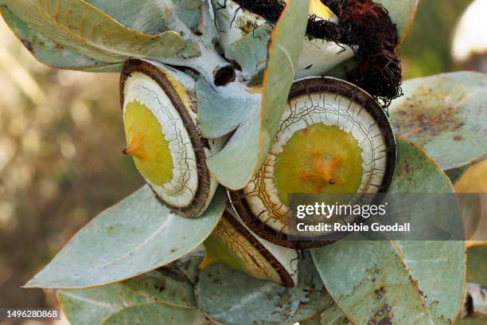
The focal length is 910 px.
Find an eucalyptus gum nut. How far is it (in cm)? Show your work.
Location: (340, 128)
Opposite edges: (248, 227), (372, 99)
Apparent size = √((372 − 248)² + (227 − 99)²) = 178 px
True size ≈ 6.5 cm
Distance from the camera = focal length × true size ÷ apparent size = 910 × 6.5 ÷ 178 = 33.2 cm
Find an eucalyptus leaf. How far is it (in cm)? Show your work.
Location: (127, 243)
Opposite edges: (25, 284), (224, 205)
Apparent size = √((224 − 25)² + (284 − 205)²) = 214 px
True size ≈ 8.4 cm
Distance from the camera = focal length × true size ÷ apparent size = 910 × 8.4 ÷ 214 = 35.7 cm
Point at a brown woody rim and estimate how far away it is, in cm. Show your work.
Location: (358, 99)
Opposite edges: (262, 236), (369, 95)
Apparent size = √((369 − 262)² + (236 − 95)²) = 177 px
True size ≈ 6.6 cm
Distance from the camera = focal length × true size ÷ apparent size = 910 × 6.6 ÷ 177 = 33.9 cm
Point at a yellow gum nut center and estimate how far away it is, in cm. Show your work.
Location: (318, 162)
Opposite edges: (274, 173), (360, 153)
Apparent size = √((360 − 274)² + (173 − 153)²) = 88 px
True size ≈ 3.2 cm
Distance from the camera = focal length × true size ÷ apparent size = 910 × 3.2 ÷ 88 = 33.1 cm
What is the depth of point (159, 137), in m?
0.33
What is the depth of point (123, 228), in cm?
37.4
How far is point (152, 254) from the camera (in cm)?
34.3
